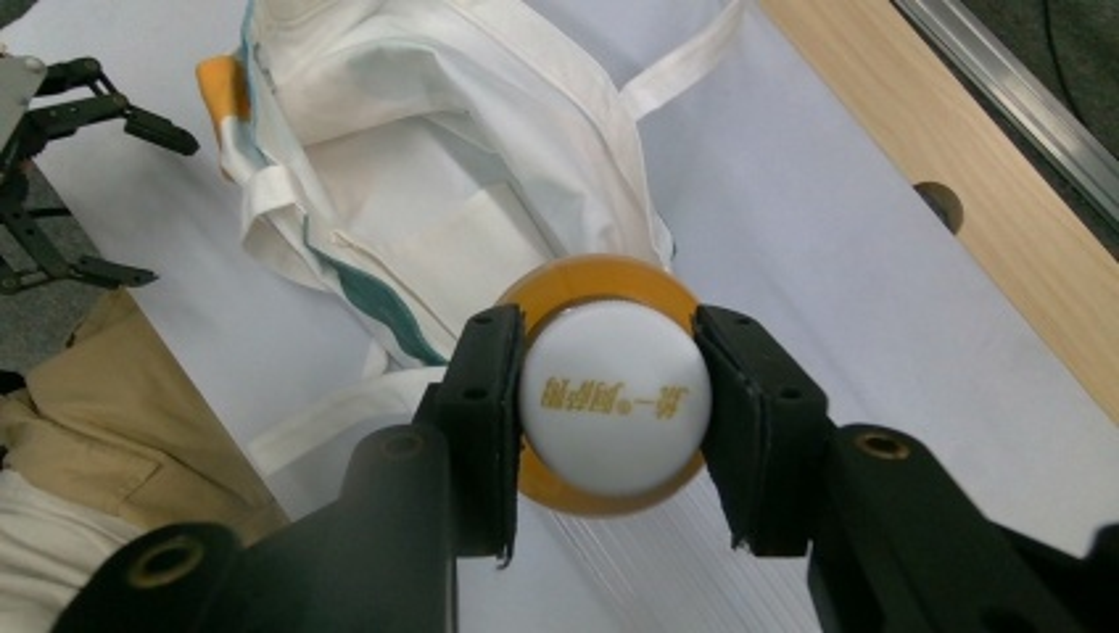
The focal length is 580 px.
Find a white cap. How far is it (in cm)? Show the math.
Position in the image: (616, 386)
Edge pixels: (614, 301), (614, 494)
Size in pixels = 494 - 301 = 193 px
True size ≈ 3.0 cm
Distance from the camera = focal length × true size / size in pixels = 580 × 3.0 / 193 = 9.0 cm
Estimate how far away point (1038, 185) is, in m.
0.436
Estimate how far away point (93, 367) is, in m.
0.472
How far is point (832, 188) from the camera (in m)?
0.415
